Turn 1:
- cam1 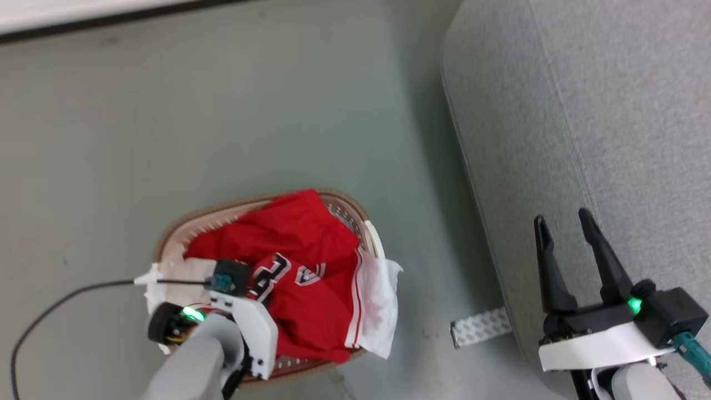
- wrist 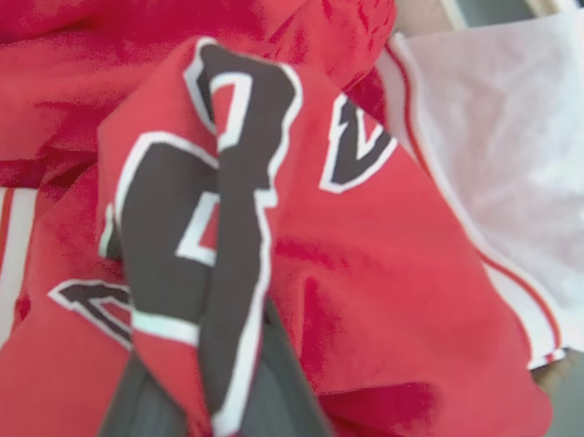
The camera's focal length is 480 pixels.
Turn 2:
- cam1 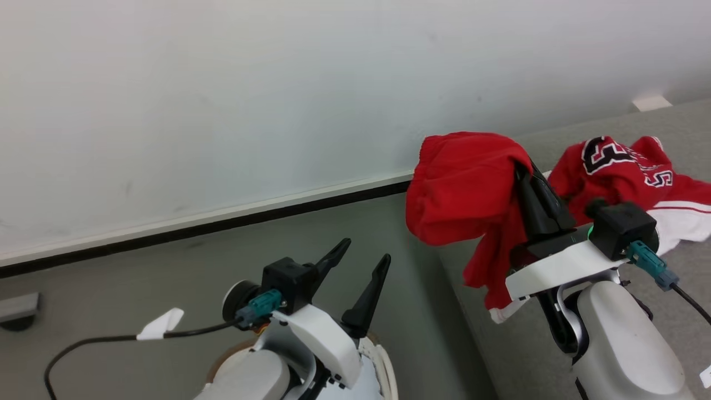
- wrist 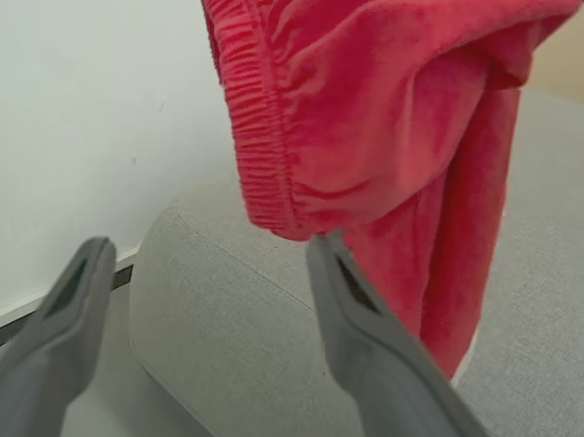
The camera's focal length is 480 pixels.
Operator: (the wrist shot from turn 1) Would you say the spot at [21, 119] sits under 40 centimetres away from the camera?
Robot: yes
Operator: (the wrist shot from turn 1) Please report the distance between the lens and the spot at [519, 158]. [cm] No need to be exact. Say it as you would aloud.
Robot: twenty centimetres
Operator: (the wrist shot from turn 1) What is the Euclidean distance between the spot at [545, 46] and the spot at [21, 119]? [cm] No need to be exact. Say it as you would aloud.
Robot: eighteen centimetres
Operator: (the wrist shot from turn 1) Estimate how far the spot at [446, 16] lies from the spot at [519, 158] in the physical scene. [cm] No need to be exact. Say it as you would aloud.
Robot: six centimetres
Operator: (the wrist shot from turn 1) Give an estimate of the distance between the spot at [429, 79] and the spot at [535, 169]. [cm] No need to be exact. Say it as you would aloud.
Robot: five centimetres
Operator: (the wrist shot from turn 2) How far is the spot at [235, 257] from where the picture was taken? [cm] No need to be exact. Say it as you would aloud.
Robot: fifty centimetres
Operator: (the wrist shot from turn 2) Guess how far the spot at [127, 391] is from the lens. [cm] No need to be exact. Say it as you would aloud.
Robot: seventy centimetres
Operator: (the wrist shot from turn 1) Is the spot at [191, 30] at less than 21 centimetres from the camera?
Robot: yes
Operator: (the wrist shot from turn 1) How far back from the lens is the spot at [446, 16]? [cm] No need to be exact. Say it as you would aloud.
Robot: twenty centimetres
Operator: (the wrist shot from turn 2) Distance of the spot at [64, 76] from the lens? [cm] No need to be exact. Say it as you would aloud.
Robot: sixty centimetres
